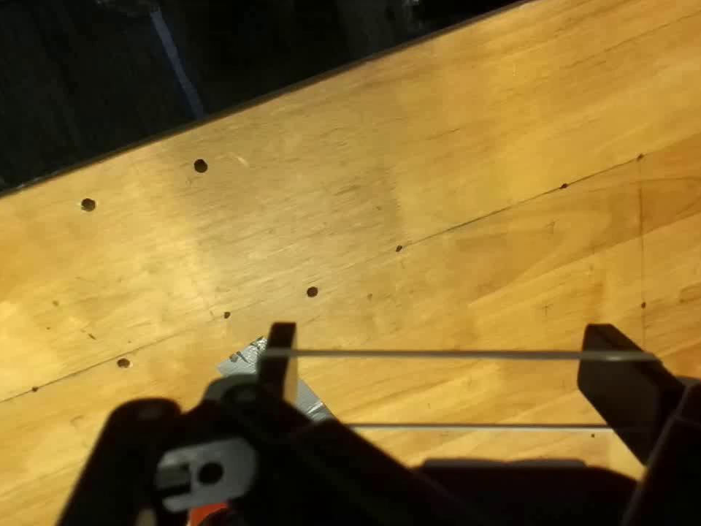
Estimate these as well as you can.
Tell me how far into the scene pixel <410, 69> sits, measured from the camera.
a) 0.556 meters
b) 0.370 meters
b
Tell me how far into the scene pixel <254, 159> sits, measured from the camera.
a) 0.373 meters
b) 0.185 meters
a
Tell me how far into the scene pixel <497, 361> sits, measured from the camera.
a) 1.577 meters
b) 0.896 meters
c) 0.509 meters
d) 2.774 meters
c
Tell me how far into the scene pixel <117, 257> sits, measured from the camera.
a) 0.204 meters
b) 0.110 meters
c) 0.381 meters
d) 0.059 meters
c
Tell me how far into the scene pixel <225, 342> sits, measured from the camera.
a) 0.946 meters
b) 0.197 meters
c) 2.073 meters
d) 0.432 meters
d
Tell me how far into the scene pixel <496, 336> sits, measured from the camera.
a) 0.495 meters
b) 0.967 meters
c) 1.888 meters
a
